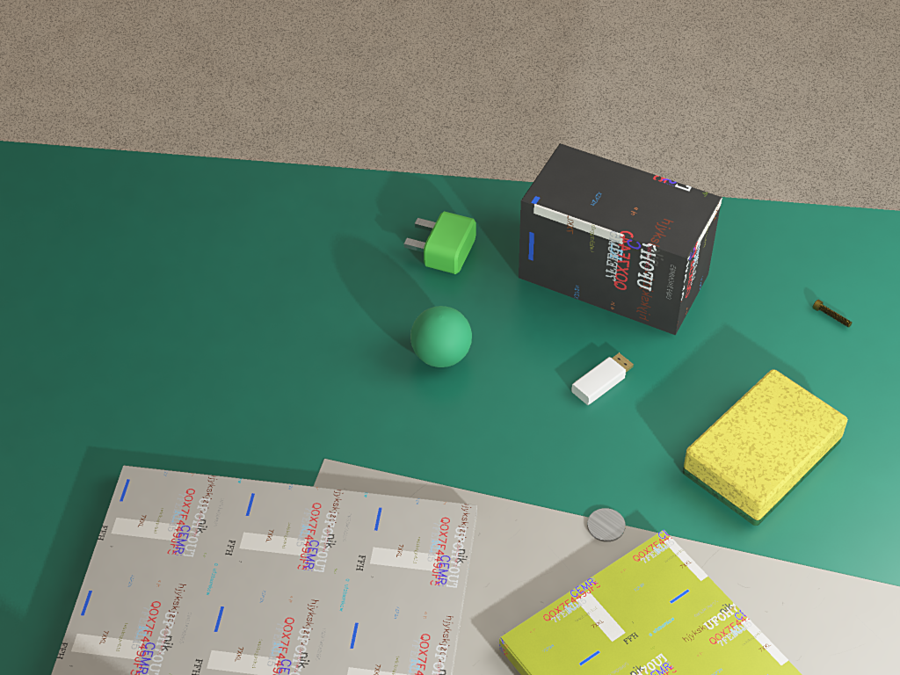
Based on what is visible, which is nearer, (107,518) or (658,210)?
(107,518)

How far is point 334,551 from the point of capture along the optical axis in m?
0.92

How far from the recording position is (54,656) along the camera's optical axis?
0.90m

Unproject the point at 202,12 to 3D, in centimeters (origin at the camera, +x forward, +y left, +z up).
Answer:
(244.2, 41.1, 53.9)

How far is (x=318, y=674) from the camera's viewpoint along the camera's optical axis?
0.87m

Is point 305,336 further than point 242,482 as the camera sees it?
Yes

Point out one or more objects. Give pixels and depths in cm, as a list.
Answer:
- plug (445,242): 107.8 cm
- ball (440,337): 100.3 cm

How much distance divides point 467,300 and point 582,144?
1.19m

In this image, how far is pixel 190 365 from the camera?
1.04 meters

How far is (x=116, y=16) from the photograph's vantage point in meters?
2.44

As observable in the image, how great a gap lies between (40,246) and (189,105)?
121.8 cm

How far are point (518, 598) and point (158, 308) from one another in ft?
1.16

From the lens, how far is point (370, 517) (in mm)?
940

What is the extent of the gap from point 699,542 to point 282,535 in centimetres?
26.5

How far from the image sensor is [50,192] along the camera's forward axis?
3.782ft

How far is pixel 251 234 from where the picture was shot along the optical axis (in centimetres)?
112.0

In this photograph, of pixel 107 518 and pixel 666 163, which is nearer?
pixel 107 518

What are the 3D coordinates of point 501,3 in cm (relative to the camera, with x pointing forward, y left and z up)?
(244.5, -8.5, 55.4)
